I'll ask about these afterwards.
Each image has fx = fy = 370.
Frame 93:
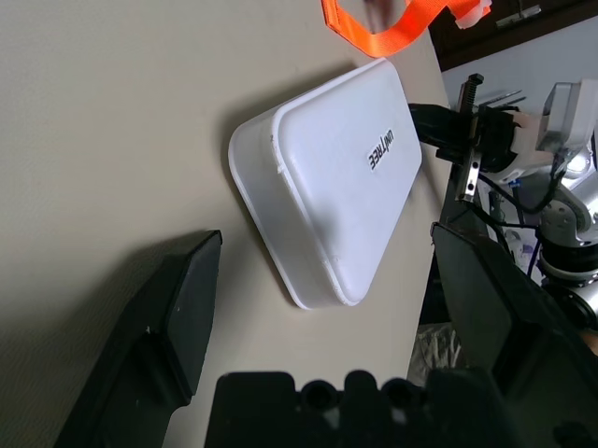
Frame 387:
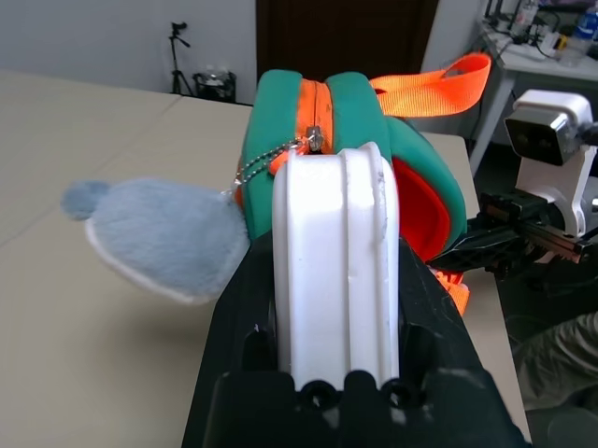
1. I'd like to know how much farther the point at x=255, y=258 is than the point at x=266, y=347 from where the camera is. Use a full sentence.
The depth gap between the point at x=266, y=347 and the farther point at x=255, y=258 is 0.8 in.
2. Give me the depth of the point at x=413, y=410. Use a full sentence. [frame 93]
The distance from the camera to the point at x=413, y=410 comes out to 2.4 in.
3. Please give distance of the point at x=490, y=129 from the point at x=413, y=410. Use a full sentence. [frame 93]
The Euclidean distance from the point at x=490, y=129 to the point at x=413, y=410 measures 13.6 in.
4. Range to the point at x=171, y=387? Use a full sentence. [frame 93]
The z-distance from the camera to the point at x=171, y=387 is 3.4 in.
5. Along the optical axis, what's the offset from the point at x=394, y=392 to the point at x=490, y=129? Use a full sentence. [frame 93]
Behind the point at x=394, y=392, at a greater camera distance, sits the point at x=490, y=129, by 10.9 in.
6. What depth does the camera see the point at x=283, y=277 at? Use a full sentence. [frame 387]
The distance from the camera to the point at x=283, y=277 comes out to 3.3 in.
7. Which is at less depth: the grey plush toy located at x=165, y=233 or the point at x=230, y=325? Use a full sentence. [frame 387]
Depth-wise, of the grey plush toy located at x=165, y=233 and the point at x=230, y=325, the nearer is the point at x=230, y=325.
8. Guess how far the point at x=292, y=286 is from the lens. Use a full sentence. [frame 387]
The distance between the lens and the point at x=292, y=286 is 3.2 in.
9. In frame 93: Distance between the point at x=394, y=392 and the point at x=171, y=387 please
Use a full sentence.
As the crow flies, the point at x=394, y=392 to the point at x=171, y=387 is 2.1 in.
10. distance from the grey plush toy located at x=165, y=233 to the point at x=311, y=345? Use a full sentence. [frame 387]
Measured in 3D, the distance from the grey plush toy located at x=165, y=233 to the point at x=311, y=345 is 5.3 in.
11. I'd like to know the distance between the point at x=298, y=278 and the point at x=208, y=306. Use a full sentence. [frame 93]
As the crow flies, the point at x=298, y=278 to the point at x=208, y=306 is 2.3 in.
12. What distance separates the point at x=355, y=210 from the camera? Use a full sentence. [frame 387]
From the lens, the point at x=355, y=210 is about 3.2 in away.
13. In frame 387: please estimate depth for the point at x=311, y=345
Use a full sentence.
The point at x=311, y=345 lies at roughly 3.2 in from the camera.
